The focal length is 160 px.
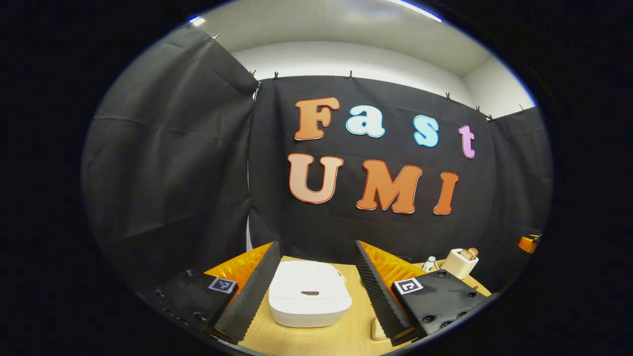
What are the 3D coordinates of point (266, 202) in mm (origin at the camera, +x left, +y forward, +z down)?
(336, 1020, 174)

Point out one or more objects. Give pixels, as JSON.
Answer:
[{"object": "shut rice cooker", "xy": [309, 300]}]

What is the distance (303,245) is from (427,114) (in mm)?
1315

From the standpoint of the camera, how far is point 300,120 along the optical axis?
93.3cm

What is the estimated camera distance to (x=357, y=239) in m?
0.890

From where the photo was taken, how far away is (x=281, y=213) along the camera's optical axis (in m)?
1.031

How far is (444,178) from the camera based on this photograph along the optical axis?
764 millimetres

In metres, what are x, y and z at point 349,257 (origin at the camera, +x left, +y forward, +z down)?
(-0.218, 0.906, 0.578)

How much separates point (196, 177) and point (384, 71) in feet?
4.699

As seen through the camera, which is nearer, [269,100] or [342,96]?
[342,96]

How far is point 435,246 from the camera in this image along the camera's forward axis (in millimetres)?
775

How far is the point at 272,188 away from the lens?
1.012 meters

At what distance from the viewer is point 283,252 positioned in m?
1.035

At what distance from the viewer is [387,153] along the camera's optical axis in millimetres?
840

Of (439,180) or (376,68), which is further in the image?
(376,68)

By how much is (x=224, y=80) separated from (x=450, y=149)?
4.765 feet

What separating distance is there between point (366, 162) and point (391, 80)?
0.765m
